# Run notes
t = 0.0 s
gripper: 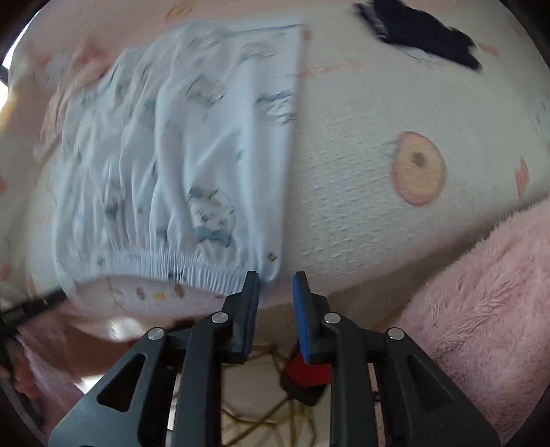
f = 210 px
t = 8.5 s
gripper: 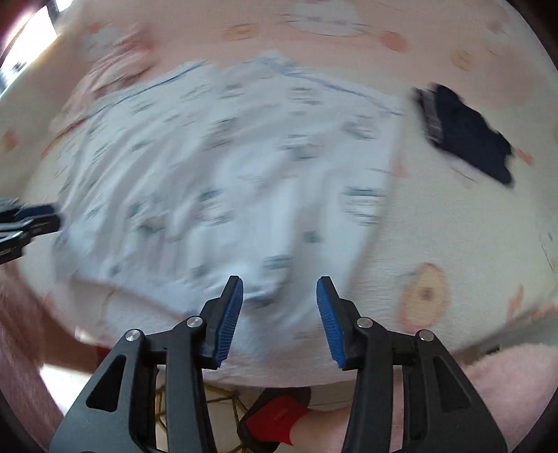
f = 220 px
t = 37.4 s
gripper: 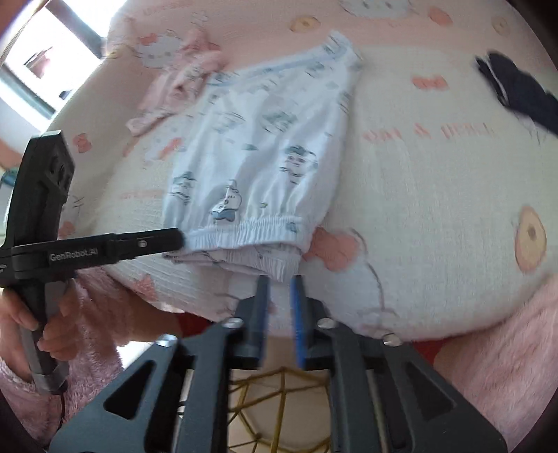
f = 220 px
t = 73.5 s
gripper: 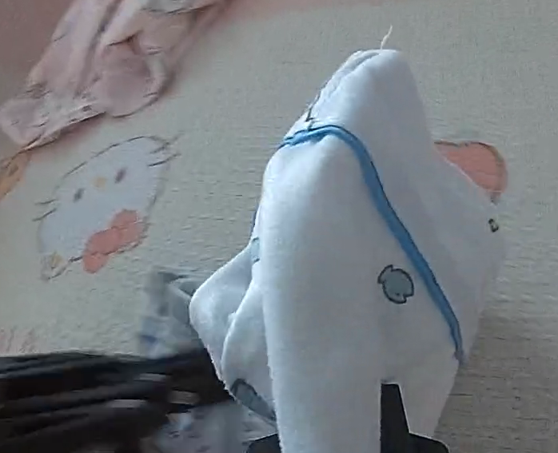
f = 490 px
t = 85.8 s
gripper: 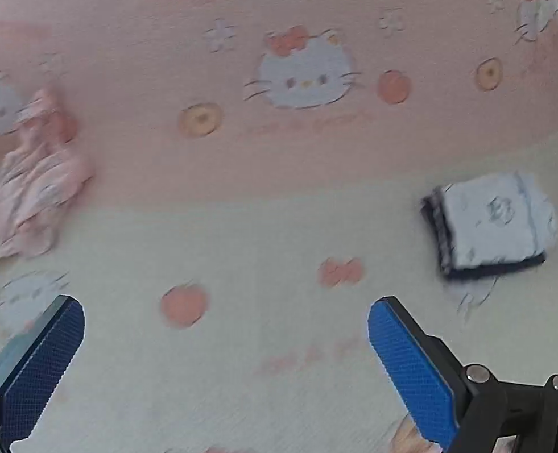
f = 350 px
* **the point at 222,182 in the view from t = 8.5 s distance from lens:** 17.1 centimetres.
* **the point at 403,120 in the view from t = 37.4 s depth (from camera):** 17.3 centimetres.
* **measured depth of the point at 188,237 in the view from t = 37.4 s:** 17.5 centimetres.
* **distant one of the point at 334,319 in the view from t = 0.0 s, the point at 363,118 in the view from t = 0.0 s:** The point at 363,118 in the view from t = 0.0 s.
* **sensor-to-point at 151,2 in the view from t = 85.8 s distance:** 40.3 centimetres.
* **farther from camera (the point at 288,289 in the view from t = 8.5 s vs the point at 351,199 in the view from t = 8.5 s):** The point at 351,199 in the view from t = 8.5 s.
